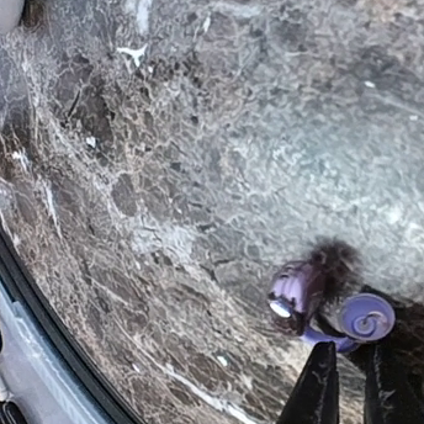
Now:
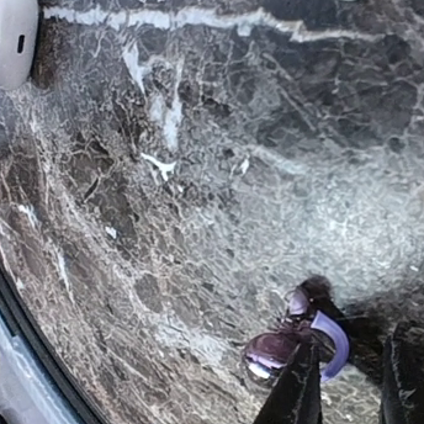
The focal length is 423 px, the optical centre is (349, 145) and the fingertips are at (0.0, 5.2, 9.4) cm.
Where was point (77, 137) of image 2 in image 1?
[62, 58]
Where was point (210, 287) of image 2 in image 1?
[178, 166]
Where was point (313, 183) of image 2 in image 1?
[267, 20]
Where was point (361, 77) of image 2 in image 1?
out of view
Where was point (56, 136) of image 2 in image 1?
[44, 65]
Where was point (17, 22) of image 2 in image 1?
out of view
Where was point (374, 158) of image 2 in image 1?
out of view
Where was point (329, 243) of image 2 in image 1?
[285, 78]
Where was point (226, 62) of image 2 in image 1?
out of view
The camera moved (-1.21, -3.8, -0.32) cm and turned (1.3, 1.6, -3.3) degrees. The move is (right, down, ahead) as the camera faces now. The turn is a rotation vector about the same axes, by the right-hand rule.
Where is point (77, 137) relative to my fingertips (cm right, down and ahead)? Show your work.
Match in image 1: (62, 58)
Lens distortion: too large to triangulate
Depth by eye ≈ 15.1 cm
Right of the camera ≈ -11.3 cm
Down from the camera ≈ -0.3 cm
From the fingertips = (right, down, depth) − fingertips = (-11.3, -0.3, 15.1) − (0.0, 5.2, 9.4) = (-11.3, -5.5, 5.7) cm
Between the fingers? no
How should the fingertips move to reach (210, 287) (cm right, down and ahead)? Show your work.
Match in image 1: (178, 166)
Lens distortion: too large to triangulate
Depth by eye ≈ 12.1 cm
Right of the camera ≈ -4.3 cm
Down from the camera ≈ 4.4 cm
From the fingertips = (right, down, depth) − fingertips = (-4.3, 4.4, 12.1) − (0.0, 5.2, 9.4) = (-4.3, -0.8, 2.7) cm
Between the fingers? no
